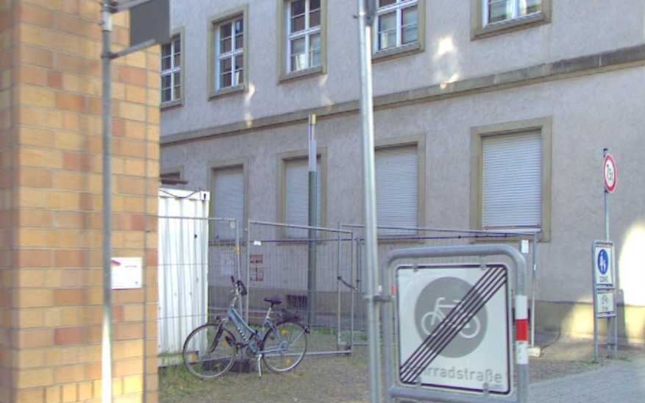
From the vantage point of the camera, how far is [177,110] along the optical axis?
74.7 feet

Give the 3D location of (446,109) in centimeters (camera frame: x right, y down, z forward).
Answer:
(264, -193, 1697)

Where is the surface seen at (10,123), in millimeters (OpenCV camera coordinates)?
(-2029, -500, 4549)

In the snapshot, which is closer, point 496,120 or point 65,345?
point 65,345

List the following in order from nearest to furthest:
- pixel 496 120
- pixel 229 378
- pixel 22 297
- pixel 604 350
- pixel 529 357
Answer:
pixel 22 297 < pixel 229 378 < pixel 529 357 < pixel 604 350 < pixel 496 120

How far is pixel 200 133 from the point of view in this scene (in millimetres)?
21897

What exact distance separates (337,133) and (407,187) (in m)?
2.33

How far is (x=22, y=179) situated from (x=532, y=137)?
43.0 ft

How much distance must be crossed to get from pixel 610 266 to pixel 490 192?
14.8 ft

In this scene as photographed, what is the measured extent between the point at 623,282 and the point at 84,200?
479 inches

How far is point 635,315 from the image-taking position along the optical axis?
47.1ft

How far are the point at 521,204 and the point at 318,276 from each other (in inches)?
173

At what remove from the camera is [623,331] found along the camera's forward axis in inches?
569

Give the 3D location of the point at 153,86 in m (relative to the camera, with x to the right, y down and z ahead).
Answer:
(-1.24, -0.81, 5.30)

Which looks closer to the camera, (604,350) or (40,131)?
(40,131)

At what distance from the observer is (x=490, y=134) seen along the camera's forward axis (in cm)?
1650

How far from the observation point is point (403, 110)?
17662 mm

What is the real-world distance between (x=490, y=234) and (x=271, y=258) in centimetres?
626

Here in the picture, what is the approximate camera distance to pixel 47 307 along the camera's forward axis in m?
4.48

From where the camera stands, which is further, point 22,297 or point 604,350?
point 604,350

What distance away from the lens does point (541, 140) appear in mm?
15862

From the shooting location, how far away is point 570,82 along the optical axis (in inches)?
606

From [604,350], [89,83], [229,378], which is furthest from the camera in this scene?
[604,350]
